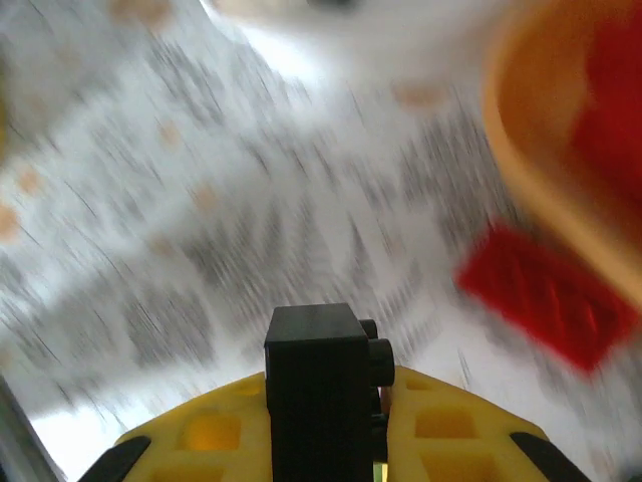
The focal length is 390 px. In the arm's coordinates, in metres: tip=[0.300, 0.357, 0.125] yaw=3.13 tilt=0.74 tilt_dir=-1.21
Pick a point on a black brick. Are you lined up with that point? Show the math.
Black brick: at (321, 372)
Spot straight below the gripper: (397, 362)
Gap right in the picture ≈ 0.007 m (as if seen from straight overhead; perspective puts the point's pixel left of the landing spot)
Gap up in the picture ≈ 0.006 m (as if seen from straight overhead; perspective puts the point's pixel below the landing spot)
Picture right, in the arm's axes = (cos(yaw), sin(yaw)) = (cos(3.13), sin(3.13)) = (-1.000, 0.012)
Picture up, in the arm's axes = (-sin(yaw), cos(yaw)) = (-0.012, -1.000)
Move = gap right × picture right + gap up × picture up = 0.007 × (-1.000, 0.012) + 0.006 × (-0.012, -1.000) = (-0.007, -0.006) m
Goal = tip + move = (0.300, 0.357) + (-0.007, -0.006) = (0.293, 0.351) m
Distance to move = √((-0.007)² + (-0.006)²) = 0.009 m
Lined up (within 0.02 m)? 0.009 < 0.02, so yes
